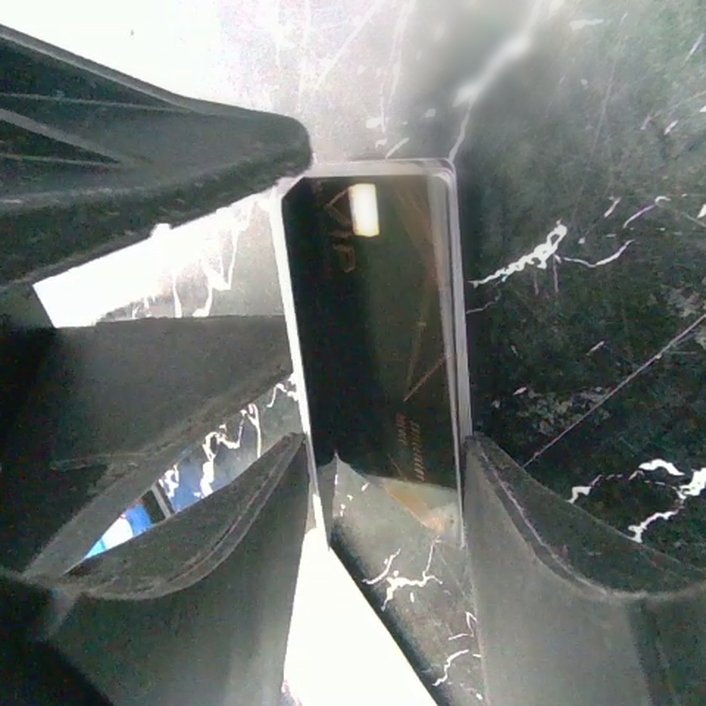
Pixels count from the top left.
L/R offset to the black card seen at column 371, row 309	left: 3 millimeters
